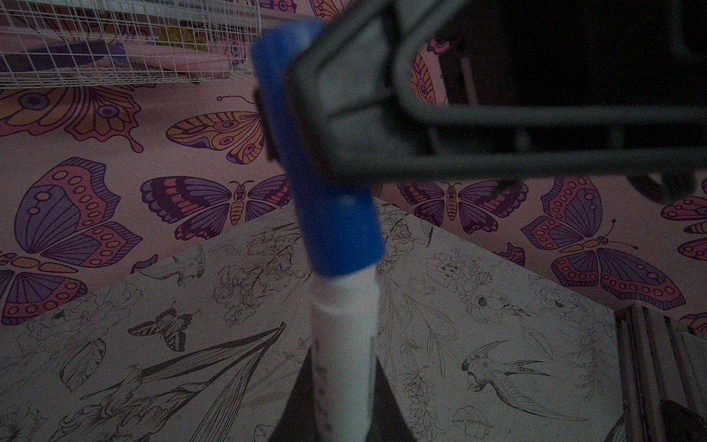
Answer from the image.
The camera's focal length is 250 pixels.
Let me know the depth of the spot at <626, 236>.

0.507 meters.

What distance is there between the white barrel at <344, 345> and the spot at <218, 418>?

0.355 meters.

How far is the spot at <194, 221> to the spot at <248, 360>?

0.310 meters.

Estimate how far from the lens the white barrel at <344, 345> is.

0.050 meters.

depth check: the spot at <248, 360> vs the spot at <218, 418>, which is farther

The spot at <248, 360>.

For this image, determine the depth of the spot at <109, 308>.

0.387 meters.

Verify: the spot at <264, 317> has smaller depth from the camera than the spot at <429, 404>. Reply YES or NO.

NO.

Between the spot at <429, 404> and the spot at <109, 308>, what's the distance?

0.504 meters.

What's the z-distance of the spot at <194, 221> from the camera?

0.516 meters.

